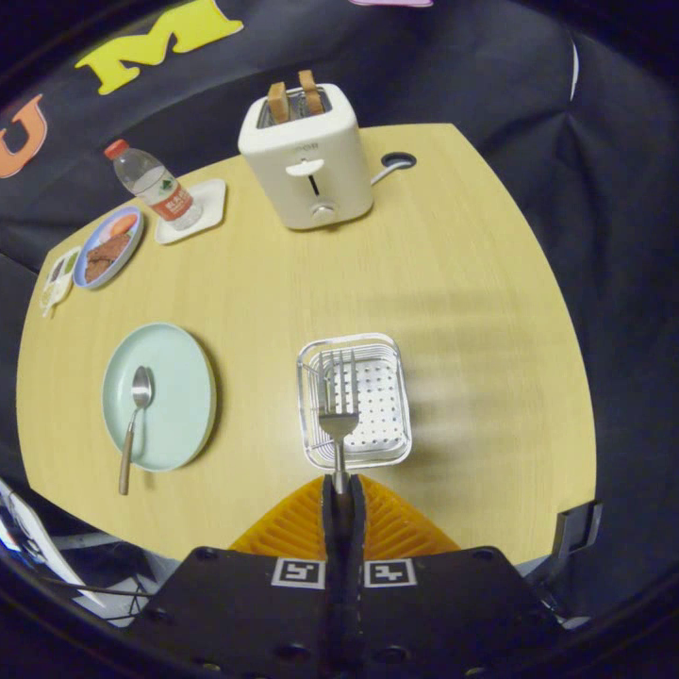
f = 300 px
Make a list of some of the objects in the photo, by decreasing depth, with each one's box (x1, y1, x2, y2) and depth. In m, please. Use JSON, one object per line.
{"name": "white square plate", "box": [155, 179, 226, 244], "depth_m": 0.430}
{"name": "brown meat", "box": [87, 233, 130, 262], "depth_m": 0.405}
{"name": "metal spoon", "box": [119, 366, 154, 495], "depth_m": 0.329}
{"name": "light green plate", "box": [102, 323, 216, 472], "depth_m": 0.318}
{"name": "metal wire basket", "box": [297, 333, 412, 470], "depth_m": 0.280}
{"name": "plastic bottle", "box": [104, 140, 203, 230], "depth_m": 0.276}
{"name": "white toaster", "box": [238, 84, 373, 230], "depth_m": 0.249}

